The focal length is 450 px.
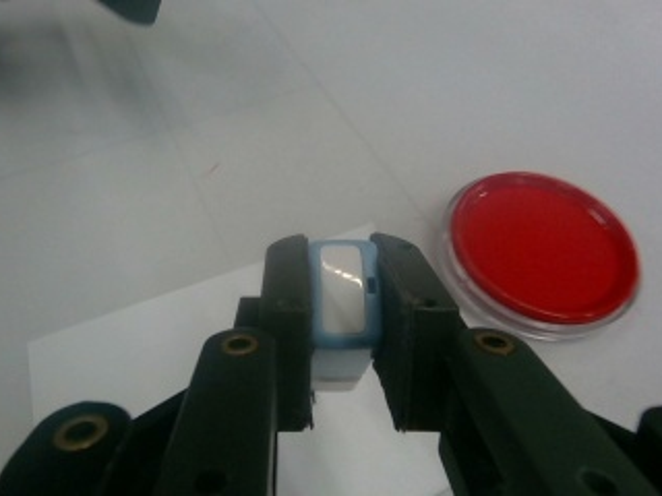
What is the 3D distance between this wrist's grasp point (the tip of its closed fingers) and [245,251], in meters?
0.096

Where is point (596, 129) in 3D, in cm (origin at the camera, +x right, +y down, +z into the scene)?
(14.7, -6.6, 25.9)

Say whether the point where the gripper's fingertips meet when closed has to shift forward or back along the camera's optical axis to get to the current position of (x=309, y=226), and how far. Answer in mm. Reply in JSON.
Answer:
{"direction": "forward", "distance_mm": 97}

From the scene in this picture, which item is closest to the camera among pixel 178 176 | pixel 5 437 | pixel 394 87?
pixel 5 437

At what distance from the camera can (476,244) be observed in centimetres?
19.3

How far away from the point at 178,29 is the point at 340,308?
28.5 cm

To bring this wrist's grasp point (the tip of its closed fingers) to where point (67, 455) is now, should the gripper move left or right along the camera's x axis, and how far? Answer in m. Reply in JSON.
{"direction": "left", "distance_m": 0.029}

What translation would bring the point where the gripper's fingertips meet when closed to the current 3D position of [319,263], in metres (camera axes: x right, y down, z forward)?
(-0.003, -0.004, -0.031)

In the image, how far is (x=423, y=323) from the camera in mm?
67

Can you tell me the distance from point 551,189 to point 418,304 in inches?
6.74

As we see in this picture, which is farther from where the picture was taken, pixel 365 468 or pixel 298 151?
pixel 298 151

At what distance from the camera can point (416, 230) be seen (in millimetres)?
212

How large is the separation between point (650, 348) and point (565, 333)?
3.7cm

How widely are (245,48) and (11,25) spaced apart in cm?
16.1

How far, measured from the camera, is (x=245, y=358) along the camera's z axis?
0.060m

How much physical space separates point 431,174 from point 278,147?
3.17 inches

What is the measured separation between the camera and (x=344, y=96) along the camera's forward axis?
0.867 ft

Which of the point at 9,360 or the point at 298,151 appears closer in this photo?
the point at 9,360

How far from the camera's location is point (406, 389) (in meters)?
0.069

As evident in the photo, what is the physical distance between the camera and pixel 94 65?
26.8 cm

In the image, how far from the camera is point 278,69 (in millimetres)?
275

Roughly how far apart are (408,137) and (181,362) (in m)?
0.164

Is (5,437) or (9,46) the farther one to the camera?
(9,46)

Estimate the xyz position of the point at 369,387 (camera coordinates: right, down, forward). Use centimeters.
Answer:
(1.4, 5.2, 16.9)

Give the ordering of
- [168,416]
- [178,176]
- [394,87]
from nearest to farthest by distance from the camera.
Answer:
[168,416], [178,176], [394,87]

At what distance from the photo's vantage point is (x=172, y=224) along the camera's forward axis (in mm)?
205

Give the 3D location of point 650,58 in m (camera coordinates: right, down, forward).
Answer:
(0.203, -0.121, 0.300)
